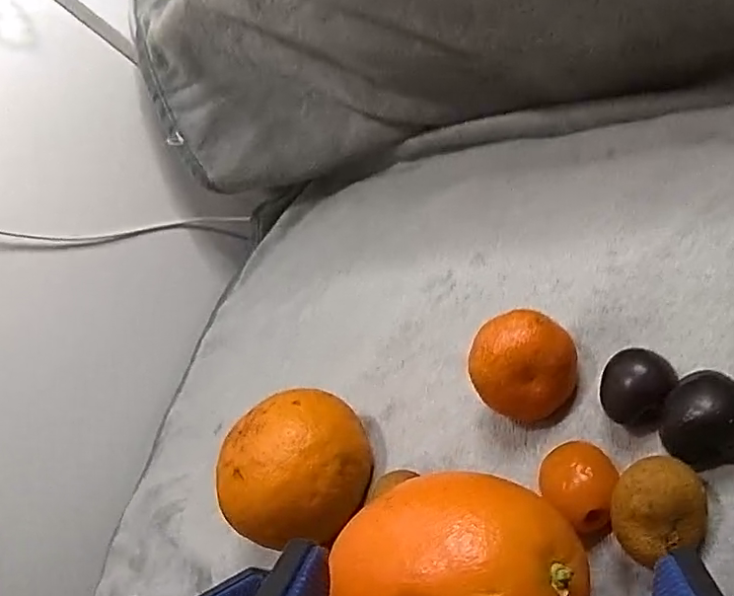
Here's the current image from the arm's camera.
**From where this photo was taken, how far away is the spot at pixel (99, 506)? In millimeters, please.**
431 millimeters

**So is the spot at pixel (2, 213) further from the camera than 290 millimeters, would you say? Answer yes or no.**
yes

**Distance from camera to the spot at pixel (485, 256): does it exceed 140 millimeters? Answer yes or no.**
yes

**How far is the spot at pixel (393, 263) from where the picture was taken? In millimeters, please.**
332 millimeters

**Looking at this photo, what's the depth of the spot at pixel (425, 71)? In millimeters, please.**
317 millimeters

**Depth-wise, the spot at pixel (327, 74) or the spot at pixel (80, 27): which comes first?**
the spot at pixel (327, 74)

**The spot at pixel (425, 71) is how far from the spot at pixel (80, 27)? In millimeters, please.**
318 millimeters

